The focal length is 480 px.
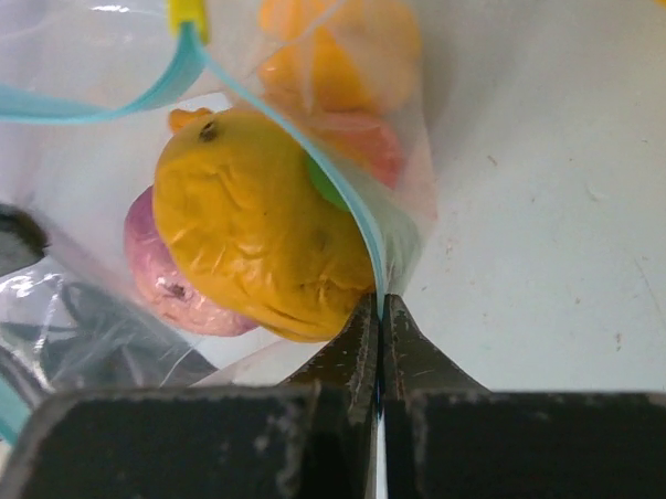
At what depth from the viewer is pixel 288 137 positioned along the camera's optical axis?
0.133 m

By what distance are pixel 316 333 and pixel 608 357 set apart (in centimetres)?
16.1

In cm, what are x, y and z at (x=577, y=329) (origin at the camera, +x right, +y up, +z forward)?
(12.1, -4.0, 22.4)

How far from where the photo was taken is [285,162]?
0.128 meters

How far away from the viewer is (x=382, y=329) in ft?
0.364

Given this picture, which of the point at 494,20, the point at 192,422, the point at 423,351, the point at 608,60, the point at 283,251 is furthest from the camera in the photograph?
the point at 494,20

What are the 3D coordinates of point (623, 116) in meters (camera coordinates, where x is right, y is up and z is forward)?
(0.133, 0.061, 0.203)

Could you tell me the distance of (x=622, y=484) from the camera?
0.029 metres

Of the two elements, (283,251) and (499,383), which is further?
(499,383)

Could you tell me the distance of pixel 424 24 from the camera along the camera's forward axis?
262 mm

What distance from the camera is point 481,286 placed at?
0.838ft

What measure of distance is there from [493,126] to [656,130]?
0.252 ft

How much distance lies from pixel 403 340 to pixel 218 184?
6.2cm

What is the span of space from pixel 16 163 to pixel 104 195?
21.6 centimetres

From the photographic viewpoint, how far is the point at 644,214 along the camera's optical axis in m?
0.201

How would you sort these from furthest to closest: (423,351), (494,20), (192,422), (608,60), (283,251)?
(494,20) > (608,60) > (283,251) > (423,351) > (192,422)

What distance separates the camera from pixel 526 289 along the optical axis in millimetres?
239

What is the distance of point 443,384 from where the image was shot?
0.254 feet

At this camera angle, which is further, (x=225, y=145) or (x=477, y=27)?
(x=477, y=27)

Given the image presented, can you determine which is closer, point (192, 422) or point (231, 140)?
point (192, 422)

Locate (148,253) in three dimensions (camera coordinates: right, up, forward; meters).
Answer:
(-0.064, -0.001, 0.174)

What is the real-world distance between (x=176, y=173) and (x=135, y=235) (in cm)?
5.6
